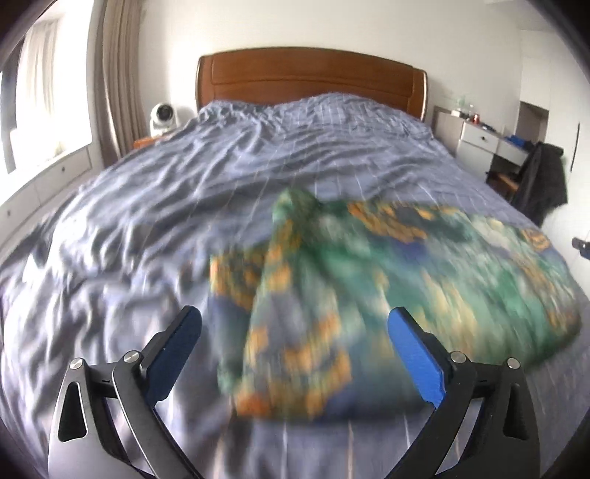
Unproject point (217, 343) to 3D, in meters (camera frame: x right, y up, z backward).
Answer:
(-0.059, -0.076, -0.158)

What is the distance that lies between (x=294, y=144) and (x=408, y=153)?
0.485m

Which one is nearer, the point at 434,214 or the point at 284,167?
the point at 434,214

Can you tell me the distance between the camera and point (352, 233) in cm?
23.9

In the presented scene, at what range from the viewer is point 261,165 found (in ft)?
1.745

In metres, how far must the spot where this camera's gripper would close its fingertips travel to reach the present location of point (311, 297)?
0.038

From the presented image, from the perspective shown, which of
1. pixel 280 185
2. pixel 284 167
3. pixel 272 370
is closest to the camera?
pixel 272 370

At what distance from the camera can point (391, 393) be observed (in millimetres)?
117

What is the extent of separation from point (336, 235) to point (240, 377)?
0.542 feet

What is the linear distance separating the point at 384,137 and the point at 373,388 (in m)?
1.219

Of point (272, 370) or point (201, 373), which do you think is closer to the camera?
point (272, 370)

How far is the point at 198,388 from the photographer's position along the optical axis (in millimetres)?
144

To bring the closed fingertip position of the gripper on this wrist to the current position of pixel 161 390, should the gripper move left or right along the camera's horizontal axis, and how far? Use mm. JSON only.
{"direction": "left", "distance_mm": 48}

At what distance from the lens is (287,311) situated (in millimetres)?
158

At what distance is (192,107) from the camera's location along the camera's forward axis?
1.545 meters

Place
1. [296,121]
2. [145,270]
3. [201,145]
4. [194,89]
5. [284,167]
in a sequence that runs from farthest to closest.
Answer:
1. [194,89]
2. [296,121]
3. [201,145]
4. [284,167]
5. [145,270]

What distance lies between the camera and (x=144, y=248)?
0.910 feet

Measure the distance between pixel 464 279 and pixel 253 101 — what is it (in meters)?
1.708

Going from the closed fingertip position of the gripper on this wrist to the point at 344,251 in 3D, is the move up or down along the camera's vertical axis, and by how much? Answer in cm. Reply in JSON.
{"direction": "up", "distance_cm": 2.9}

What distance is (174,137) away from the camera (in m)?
0.869

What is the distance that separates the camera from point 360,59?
3.989ft

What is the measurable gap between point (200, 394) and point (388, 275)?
185 millimetres

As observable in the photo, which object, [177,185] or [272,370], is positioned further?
[177,185]

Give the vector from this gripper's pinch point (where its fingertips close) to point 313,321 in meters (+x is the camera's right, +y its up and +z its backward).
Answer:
(0.014, -0.018, -0.021)

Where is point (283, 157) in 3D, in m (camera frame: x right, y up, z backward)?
(-0.029, 0.245, -0.599)

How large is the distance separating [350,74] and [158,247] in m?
1.724

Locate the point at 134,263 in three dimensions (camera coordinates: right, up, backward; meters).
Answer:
(-0.221, -0.025, -0.259)
